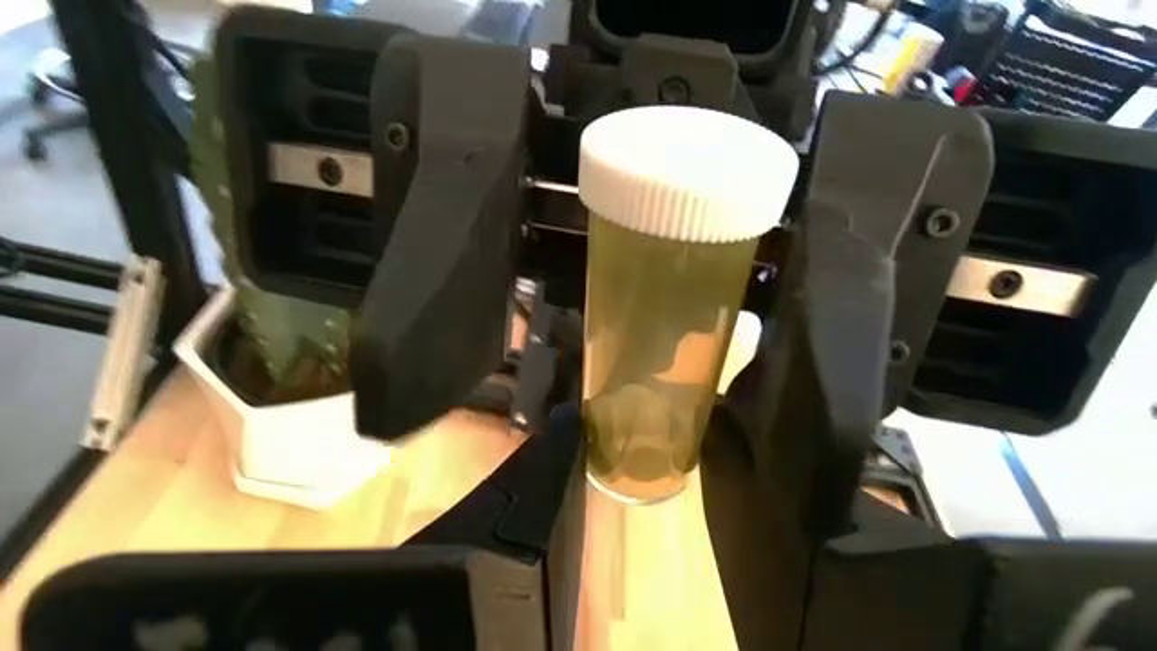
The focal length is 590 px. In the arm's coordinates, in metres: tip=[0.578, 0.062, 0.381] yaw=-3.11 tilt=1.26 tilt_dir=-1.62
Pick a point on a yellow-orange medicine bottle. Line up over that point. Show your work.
Yellow-orange medicine bottle: pixel (669, 326)
Spot straight below the gripper: (645, 425)
Offset right in the picture ~ -0.007 m (measured parallel to the ground, though from here the point appears right of the landing spot)
Offset up in the picture ~ -0.011 m (measured parallel to the ground, though from here the point appears above the landing spot)
Picture right, in the arm's axes = (cos(yaw), sin(yaw)) = (cos(-3.11), sin(-3.11)) = (-1.000, -0.032)
Picture up, in the arm's axes = (-sin(yaw), cos(yaw)) = (0.032, -1.000)
Move = offset right * picture right + offset up * picture up = -0.007 * (-1.000, -0.032) + (-0.011) * (0.032, -1.000) = (0.007, 0.011) m
Target = tip + move = (0.578, 0.062) + (0.007, 0.011) = (0.585, 0.073) m
Distance to move = sqrt(0.007**2 + 0.011**2) = 0.013 m
Lined up before moving (within 0.02 m)? 0.013 < 0.02, so yes
